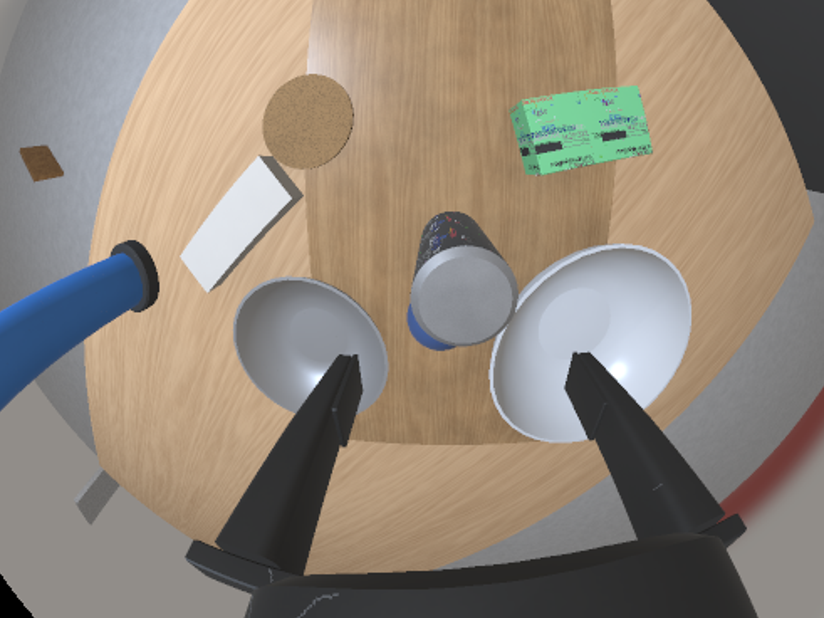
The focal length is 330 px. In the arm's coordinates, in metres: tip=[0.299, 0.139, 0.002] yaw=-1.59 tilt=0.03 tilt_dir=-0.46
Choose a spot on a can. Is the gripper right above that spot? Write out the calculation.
Can: at (462, 282)
Spot straight below the gripper: (458, 312)
Gap right in the image ≈ 0.002 m
Gap up in the image ≈ 0.015 m
Image right, in the arm's axes = (cos(yaw), sin(yaw)) = (cos(-1.59), sin(-1.59)) = (-0.019, -1.000)
Image up, in the arm's axes = (-sin(yaw), cos(yaw)) = (1.000, -0.019)
Move = gap right · image right + gap up · image up = 0.002 · (-0.019, -1.000) + 0.015 · (1.000, -0.019) = (0.015, -0.002) m
New position = tip + move = (0.299, 0.139) + (0.015, -0.002) = (0.314, 0.137) m
Length of the move = √(0.015² + (-0.002)²) = 0.015 m
Lined up (within 0.02 m)? 0.015 < 0.02, so yes
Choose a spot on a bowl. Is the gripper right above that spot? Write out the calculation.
Bowl: at (596, 318)
Spot straight below the gripper: (458, 312)
Gap right in the image ≈ 0.152 m
Gap up in the image ≈ -0.072 m
Image right, in the arm's axes = (cos(yaw), sin(yaw)) = (cos(-1.59), sin(-1.59)) = (-0.019, -1.000)
Image up, in the arm's axes = (-sin(yaw), cos(yaw)) = (1.000, -0.019)
Move = gap right · image right + gap up · image up = 0.152 · (-0.019, -1.000) + (-0.072) · (1.000, -0.019) = (-0.075, -0.151) m
New position = tip + move = (0.299, 0.139) + (-0.075, -0.151) = (0.224, -0.012) m
Length of the move = √((-0.075)² + (-0.151)²) = 0.169 m
Lined up (within 0.02 m)? 0.169 ≥ 0.02, so no
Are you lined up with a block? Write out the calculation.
Block: at (240, 220)
Spot straight below the gripper: (458, 312)
Gap right in the image ≈ -0.180 m
Gap up in the image ≈ 0.034 m
Image right, in the arm's axes = (cos(yaw), sin(yaw)) = (cos(-1.59), sin(-1.59)) = (-0.019, -1.000)
Image up, in the arm's axes = (-sin(yaw), cos(yaw)) = (1.000, -0.019)
Move = gap right · image right + gap up · image up = -0.180 · (-0.019, -1.000) + 0.034 · (1.000, -0.019) = (0.037, 0.179) m
New position = tip + move = (0.299, 0.139) + (0.037, 0.179) = (0.336, 0.318) m
Length of the move = √(0.037² + 0.179²) = 0.183 m
Lined up (within 0.02 m)? 0.183 ≥ 0.02, so no
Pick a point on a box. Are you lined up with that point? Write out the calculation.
Box: at (579, 128)
Spot straight below the gripper: (458, 312)
Gap right in the image ≈ 0.097 m
Gap up in the image ≈ 0.102 m
Image right, in the arm's axes = (cos(yaw), sin(yaw)) = (cos(-1.59), sin(-1.59)) = (-0.019, -1.000)
Image up, in the arm's axes = (-sin(yaw), cos(yaw)) = (1.000, -0.019)
Move = gap right · image right + gap up · image up = 0.097 · (-0.019, -1.000) + 0.102 · (1.000, -0.019) = (0.100, -0.099) m
New position = tip + move = (0.299, 0.139) + (0.100, -0.099) = (0.399, 0.040) m
Length of the move = √(0.100² + (-0.099)²) = 0.141 m
Lined up (within 0.02 m)? 0.141 ≥ 0.02, so no
